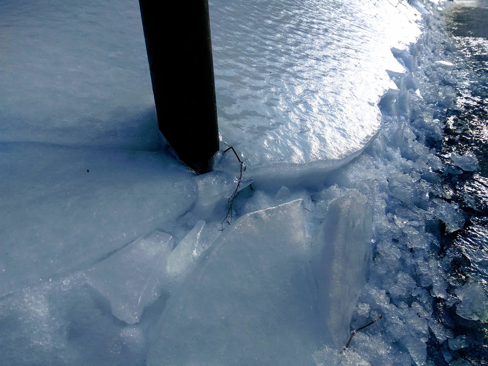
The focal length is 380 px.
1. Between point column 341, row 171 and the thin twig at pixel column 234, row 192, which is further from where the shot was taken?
point column 341, row 171
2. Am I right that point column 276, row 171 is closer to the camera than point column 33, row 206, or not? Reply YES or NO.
NO
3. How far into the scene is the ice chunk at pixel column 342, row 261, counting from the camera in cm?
about 119 cm
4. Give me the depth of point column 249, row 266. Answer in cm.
about 111 cm
